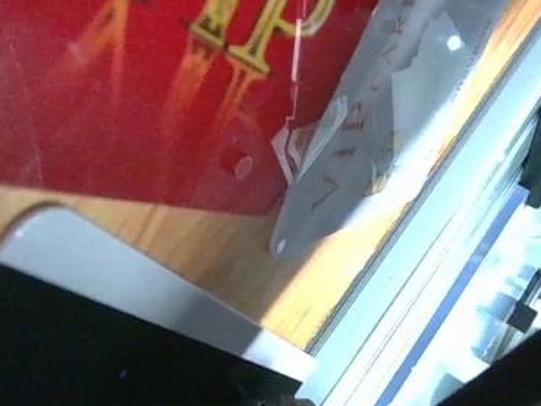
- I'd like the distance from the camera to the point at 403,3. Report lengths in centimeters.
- 6.9 cm from the camera.
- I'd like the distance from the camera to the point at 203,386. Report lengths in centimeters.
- 7.5 cm from the camera.
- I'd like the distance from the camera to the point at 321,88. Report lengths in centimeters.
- 6.2 cm from the camera.
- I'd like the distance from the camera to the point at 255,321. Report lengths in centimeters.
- 8.0 cm from the camera.
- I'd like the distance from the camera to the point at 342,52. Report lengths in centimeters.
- 6.1 cm from the camera.
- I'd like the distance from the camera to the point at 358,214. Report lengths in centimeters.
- 9.3 cm from the camera.
